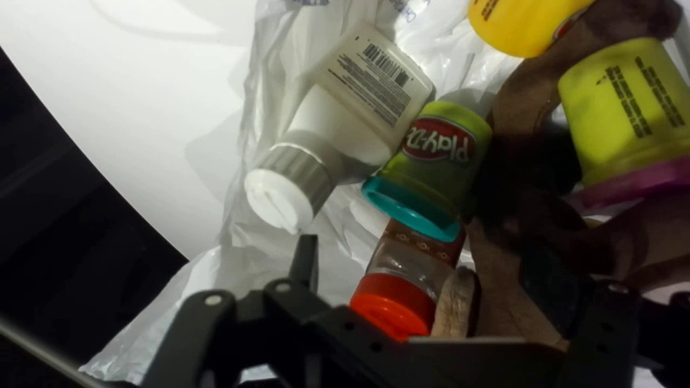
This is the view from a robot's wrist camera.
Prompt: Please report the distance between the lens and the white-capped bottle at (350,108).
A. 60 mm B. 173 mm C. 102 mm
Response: B

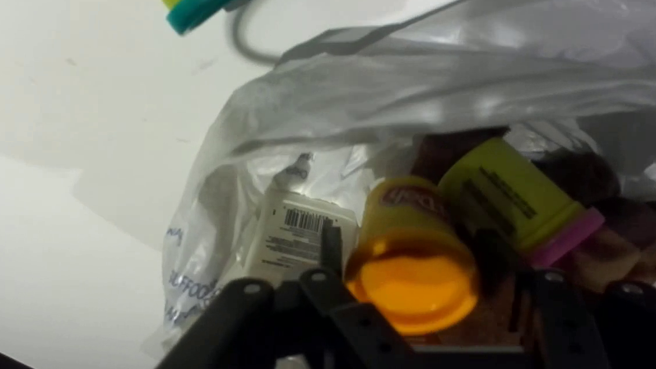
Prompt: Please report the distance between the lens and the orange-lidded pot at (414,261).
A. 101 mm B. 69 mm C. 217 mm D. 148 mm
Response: D

